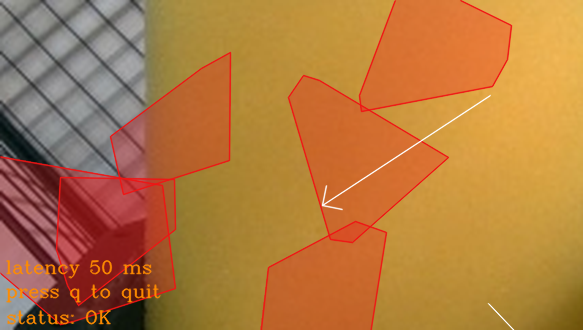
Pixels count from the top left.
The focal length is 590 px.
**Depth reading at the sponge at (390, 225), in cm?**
7.5 cm

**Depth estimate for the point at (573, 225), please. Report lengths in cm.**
7.6 cm

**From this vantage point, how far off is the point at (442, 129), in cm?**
7.6 cm

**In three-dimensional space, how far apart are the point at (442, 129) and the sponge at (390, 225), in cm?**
1.4 cm

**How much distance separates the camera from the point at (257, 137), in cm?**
7.6 cm

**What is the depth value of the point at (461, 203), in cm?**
7.5 cm

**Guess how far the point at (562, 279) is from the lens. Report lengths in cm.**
7.5 cm

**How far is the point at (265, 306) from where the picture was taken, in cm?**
7.5 cm

